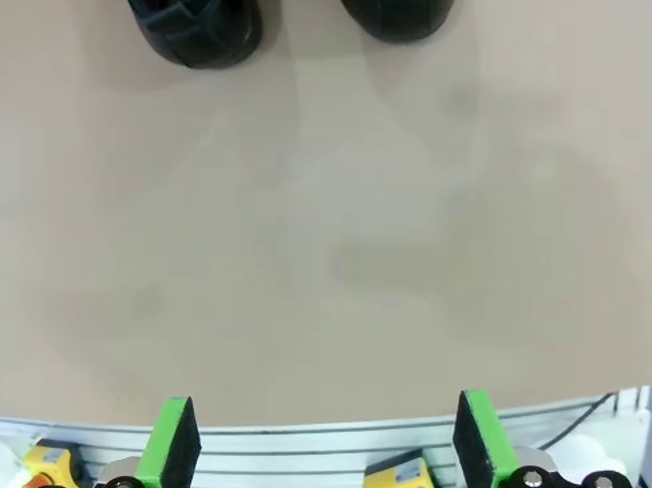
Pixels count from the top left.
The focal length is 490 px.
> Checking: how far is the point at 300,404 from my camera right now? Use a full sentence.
The camera sees the point at 300,404 at a depth of 36.6 cm.
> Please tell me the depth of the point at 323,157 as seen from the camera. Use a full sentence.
The distance between the lens and the point at 323,157 is 32.3 cm.
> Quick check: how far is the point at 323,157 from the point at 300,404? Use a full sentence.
A straight line from the point at 323,157 to the point at 300,404 would be 19.0 cm long.
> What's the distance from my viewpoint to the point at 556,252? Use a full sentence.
In camera coordinates, the point at 556,252 has a depth of 31.3 cm.
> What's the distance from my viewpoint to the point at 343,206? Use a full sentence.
Relative to the camera, the point at 343,206 sits at a depth of 32.8 cm.
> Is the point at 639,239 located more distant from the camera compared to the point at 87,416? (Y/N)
N
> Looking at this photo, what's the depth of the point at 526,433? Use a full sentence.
In camera coordinates, the point at 526,433 has a depth of 47.4 cm.
